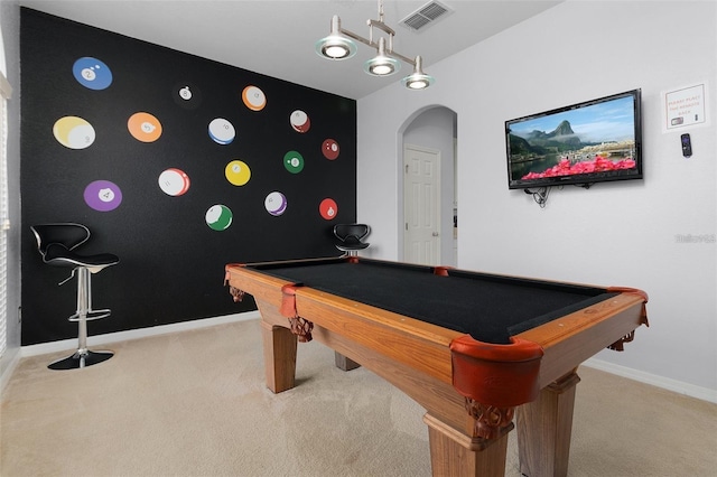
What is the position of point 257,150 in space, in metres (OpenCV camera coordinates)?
(-1.21, -1.05, 4.20)

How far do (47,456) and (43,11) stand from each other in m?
3.49

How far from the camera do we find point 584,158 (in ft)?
8.77

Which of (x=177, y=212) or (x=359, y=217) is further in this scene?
(x=359, y=217)

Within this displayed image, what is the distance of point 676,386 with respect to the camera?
7.72 feet

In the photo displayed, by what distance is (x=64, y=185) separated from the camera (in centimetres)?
313

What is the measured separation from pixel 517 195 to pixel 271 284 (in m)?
2.42

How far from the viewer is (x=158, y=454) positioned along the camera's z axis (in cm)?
169

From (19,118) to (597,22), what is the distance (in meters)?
4.70

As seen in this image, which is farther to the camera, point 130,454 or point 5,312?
point 5,312

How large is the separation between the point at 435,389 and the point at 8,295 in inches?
130

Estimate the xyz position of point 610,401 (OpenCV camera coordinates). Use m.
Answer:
(1.58, 1.02, 2.21)

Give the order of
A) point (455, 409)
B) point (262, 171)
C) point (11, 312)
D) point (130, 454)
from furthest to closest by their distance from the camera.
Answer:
1. point (262, 171)
2. point (11, 312)
3. point (130, 454)
4. point (455, 409)

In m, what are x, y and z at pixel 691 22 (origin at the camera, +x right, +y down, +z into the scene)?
(2.14, -1.39, 2.26)

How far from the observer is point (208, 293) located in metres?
3.90

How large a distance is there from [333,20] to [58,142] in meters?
2.78

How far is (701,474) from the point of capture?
1.56m

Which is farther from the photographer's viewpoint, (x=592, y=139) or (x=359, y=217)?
(x=359, y=217)

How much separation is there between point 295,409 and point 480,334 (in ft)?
4.86

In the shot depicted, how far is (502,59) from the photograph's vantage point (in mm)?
3297

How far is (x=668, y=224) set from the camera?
2.38 m

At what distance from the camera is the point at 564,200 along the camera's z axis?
2895 millimetres

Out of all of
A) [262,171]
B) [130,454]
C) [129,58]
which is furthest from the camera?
[262,171]
